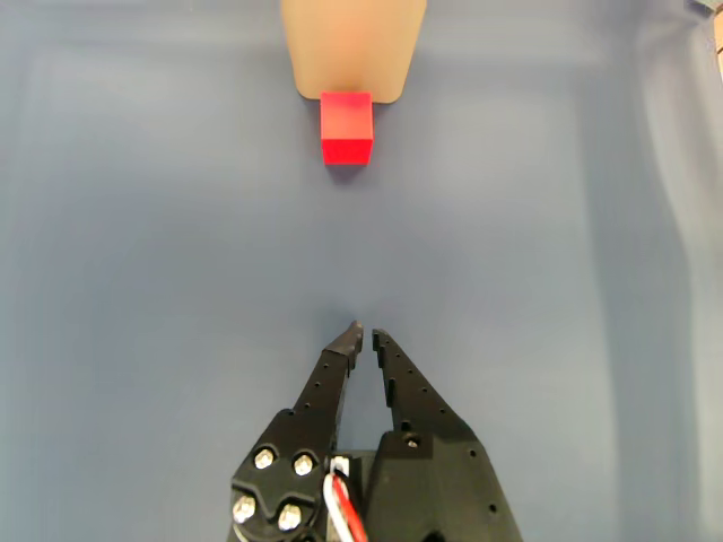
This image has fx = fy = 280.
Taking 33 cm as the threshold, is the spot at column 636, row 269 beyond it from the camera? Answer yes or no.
No
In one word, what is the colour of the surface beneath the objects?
Blue
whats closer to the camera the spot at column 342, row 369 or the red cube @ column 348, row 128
spot at column 342, row 369
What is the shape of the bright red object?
The bright red object is shaped like a cube.
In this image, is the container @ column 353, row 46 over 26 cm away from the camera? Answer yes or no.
No
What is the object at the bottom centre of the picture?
A black two-fingered gripper
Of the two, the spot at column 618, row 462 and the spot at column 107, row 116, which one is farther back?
spot at column 107, row 116
